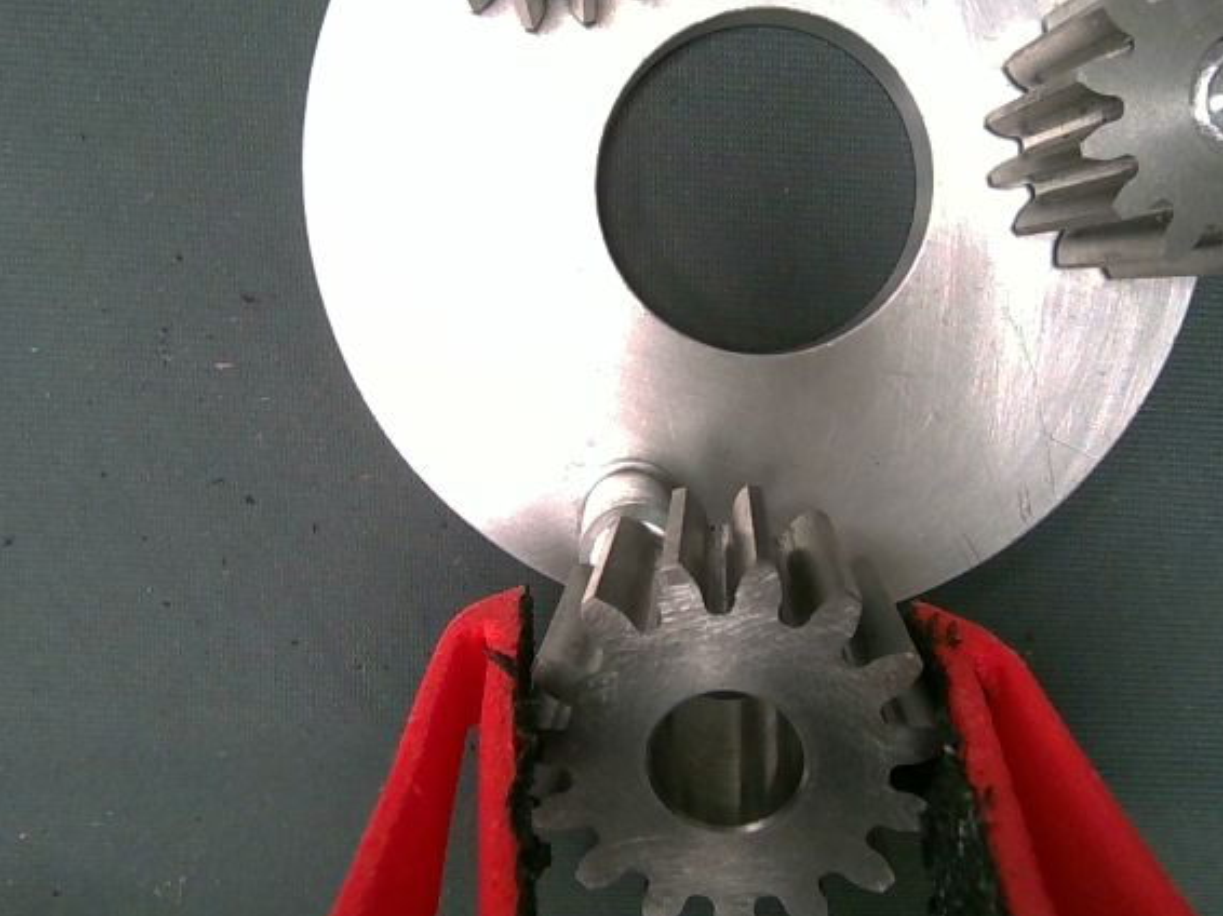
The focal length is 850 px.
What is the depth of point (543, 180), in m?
0.13
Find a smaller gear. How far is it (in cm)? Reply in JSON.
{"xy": [1154, 122], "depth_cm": 10.2}
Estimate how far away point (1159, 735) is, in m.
0.15
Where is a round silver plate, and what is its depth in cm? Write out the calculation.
Position in the image: (945, 422)
Endpoints: (312, 246), (1051, 246)
Apparent size = 1051 - 312 = 739 px
Actual size ≈ 11.4 cm
Distance = focal length * actual size / apparent size = 850 * 11.4 / 739 = 13.1 cm
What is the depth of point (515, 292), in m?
0.13
